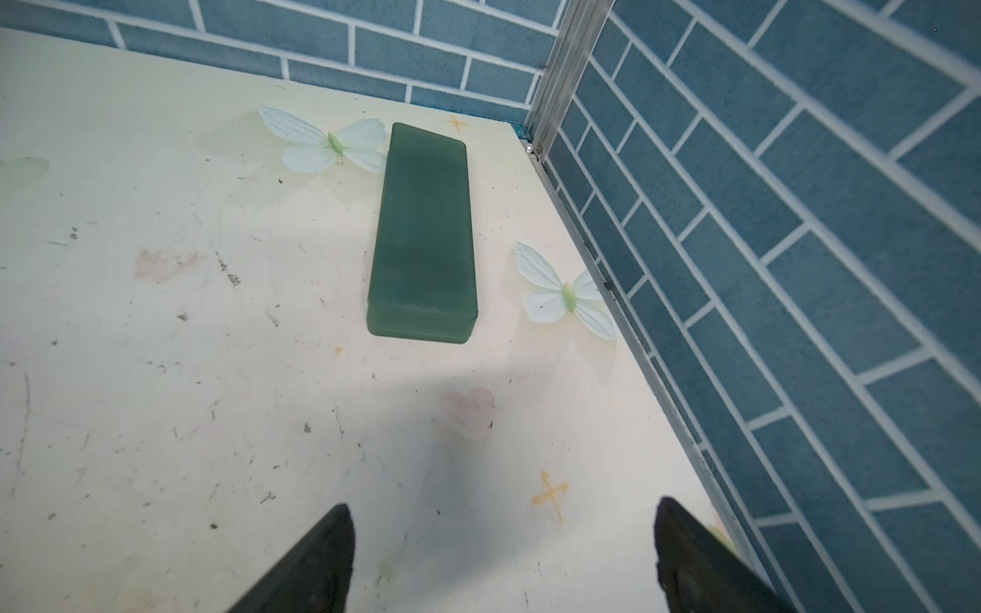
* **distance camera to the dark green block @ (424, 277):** 22.5 cm.
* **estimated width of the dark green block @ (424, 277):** 6.5 cm.
